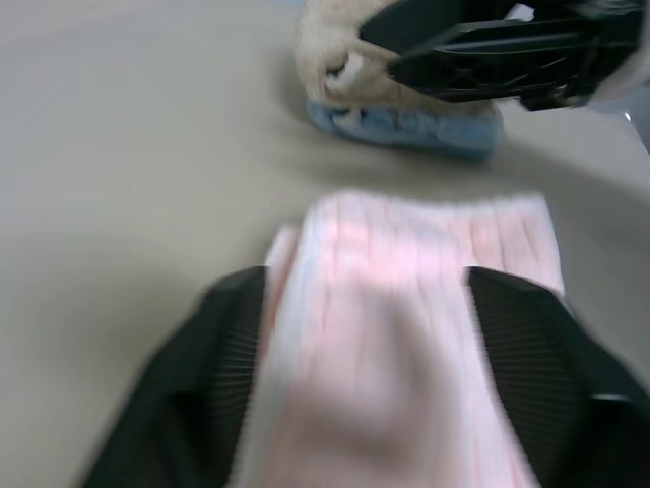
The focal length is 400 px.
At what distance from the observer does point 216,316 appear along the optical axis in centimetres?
7.3

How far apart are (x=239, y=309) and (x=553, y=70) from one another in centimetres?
15.3

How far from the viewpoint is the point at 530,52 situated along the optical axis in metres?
0.14

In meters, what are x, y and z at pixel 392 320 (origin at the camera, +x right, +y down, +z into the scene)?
(0.024, 0.026, 0.144)

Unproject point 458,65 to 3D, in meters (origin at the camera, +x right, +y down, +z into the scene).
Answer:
(0.047, -0.064, 0.140)

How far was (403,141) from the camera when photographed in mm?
285

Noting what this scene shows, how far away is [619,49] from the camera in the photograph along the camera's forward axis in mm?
148

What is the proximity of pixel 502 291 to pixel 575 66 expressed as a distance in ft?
0.37

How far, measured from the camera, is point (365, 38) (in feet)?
0.64

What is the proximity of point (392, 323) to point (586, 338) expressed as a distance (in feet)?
0.26

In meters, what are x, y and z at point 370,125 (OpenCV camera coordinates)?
(0.031, -0.085, 0.277)

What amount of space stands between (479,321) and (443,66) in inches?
3.64

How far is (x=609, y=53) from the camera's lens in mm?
148

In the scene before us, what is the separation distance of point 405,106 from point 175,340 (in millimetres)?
241

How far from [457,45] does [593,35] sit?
53 mm

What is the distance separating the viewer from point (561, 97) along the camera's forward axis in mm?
165

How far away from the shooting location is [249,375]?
81mm

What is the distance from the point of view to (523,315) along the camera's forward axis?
7.8cm
